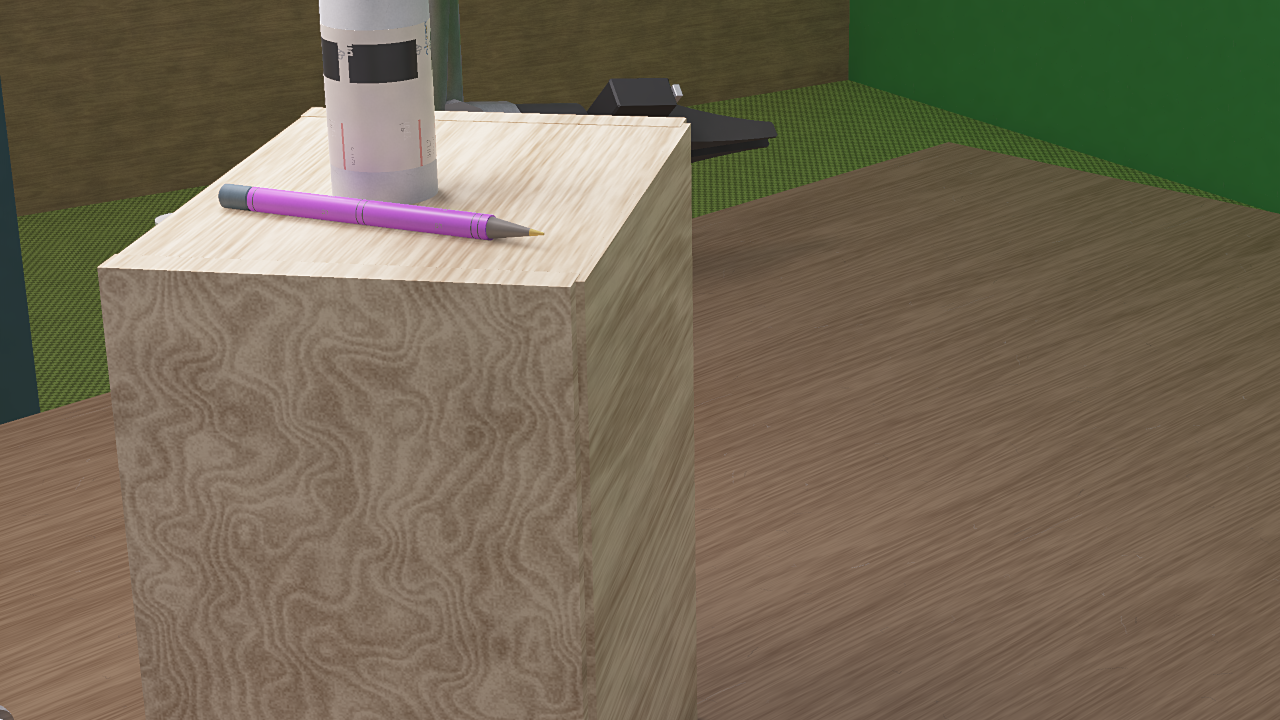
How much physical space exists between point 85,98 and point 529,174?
160.20 inches

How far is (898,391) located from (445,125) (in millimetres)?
626

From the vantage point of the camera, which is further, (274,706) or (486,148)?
(486,148)

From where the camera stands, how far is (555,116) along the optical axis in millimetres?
1061

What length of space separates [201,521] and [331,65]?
19.1cm

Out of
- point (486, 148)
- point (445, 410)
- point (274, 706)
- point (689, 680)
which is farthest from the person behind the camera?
point (689, 680)

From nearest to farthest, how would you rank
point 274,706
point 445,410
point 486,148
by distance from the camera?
1. point 445,410
2. point 274,706
3. point 486,148

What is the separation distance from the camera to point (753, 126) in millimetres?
1787

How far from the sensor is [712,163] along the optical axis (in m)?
5.14

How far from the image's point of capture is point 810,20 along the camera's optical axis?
5.78 meters

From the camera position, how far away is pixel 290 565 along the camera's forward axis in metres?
0.88

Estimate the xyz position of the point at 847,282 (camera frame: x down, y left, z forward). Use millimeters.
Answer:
(-63, -170, 1831)

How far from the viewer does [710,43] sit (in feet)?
18.50

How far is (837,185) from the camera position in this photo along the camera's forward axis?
210.4 cm

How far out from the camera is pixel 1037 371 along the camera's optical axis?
163.0 cm

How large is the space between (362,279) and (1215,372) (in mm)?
945

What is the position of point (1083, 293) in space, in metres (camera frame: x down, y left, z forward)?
(-0.053, -0.355, 1.794)

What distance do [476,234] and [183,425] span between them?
136 mm

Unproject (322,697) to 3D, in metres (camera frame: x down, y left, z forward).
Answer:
(0.136, 0.127, 0.899)

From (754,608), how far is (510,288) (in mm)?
498

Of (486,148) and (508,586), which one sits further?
(486,148)

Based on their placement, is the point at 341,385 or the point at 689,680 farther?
the point at 689,680

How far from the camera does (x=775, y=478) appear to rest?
1.45 meters
